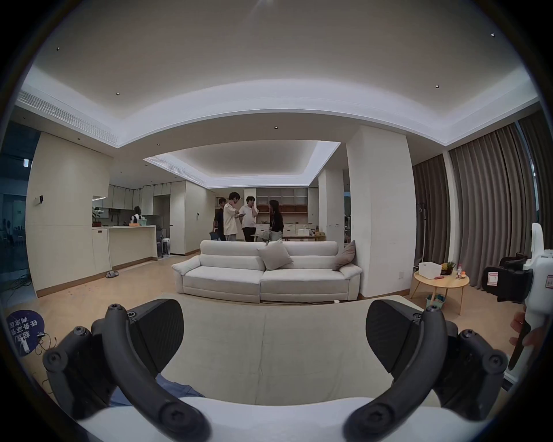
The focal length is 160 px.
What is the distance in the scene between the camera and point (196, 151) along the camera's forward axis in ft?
10.45

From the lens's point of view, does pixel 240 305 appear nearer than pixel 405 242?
Yes

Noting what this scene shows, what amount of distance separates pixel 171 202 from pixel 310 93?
4.93 metres

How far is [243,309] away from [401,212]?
2.13 m

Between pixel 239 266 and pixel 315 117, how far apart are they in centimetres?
238.4

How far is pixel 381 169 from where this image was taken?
174.5cm

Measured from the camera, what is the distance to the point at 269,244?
2.58 m

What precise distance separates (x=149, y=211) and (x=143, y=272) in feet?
9.59

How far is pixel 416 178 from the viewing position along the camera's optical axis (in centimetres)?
283.1

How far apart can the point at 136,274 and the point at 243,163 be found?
3.80 metres

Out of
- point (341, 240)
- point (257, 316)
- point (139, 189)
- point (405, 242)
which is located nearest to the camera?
point (257, 316)

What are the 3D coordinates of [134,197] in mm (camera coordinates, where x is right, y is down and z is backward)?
(-5677, -953, -4854)

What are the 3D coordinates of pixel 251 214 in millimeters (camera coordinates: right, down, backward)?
(-661, -200, -4325)

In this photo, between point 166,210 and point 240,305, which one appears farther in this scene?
point 166,210

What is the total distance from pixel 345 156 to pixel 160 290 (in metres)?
4.12

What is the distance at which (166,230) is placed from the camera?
497.1 centimetres

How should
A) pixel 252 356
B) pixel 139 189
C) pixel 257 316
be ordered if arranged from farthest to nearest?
pixel 139 189
pixel 257 316
pixel 252 356

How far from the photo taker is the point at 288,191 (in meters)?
6.01

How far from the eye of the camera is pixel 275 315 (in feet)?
3.14

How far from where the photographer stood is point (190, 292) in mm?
2009

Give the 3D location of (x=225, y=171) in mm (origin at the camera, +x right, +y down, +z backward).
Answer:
(-1626, -1608, -4935)

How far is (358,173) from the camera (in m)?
2.04

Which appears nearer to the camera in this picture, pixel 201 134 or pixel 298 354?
pixel 298 354
